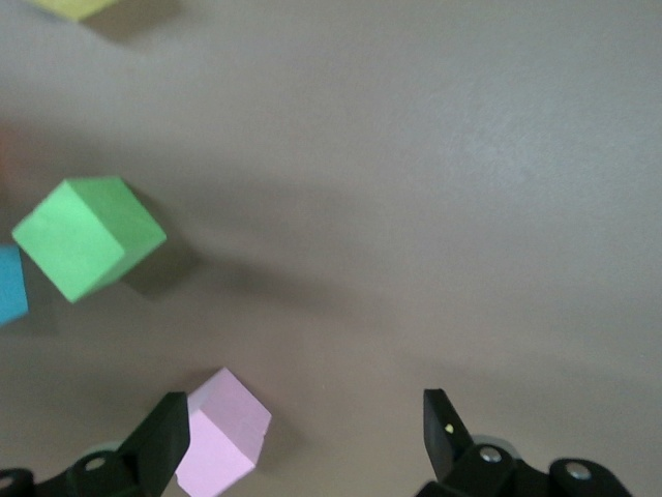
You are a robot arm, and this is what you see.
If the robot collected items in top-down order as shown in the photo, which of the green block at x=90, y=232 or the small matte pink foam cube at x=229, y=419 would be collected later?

the small matte pink foam cube

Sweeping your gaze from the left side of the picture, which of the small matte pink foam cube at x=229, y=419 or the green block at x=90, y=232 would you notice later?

the small matte pink foam cube

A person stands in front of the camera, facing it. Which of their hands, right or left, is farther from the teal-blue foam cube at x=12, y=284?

left

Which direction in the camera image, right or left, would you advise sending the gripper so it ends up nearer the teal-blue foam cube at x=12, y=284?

left

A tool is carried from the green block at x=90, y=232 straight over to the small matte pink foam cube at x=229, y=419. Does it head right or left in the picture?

right

